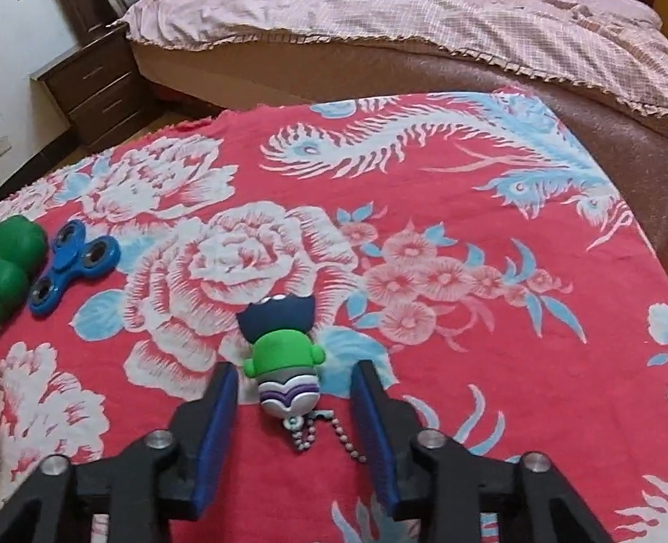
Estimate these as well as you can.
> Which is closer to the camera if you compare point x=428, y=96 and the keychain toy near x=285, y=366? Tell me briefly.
The keychain toy near x=285, y=366 is in front.
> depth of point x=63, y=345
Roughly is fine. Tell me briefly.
Depth: 0.15 meters.
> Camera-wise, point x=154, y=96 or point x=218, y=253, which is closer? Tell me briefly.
I'd say point x=218, y=253.
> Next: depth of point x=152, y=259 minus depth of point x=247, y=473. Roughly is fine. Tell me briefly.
Something like 0.07 meters.
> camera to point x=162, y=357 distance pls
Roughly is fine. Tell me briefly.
About 0.14 meters from the camera.
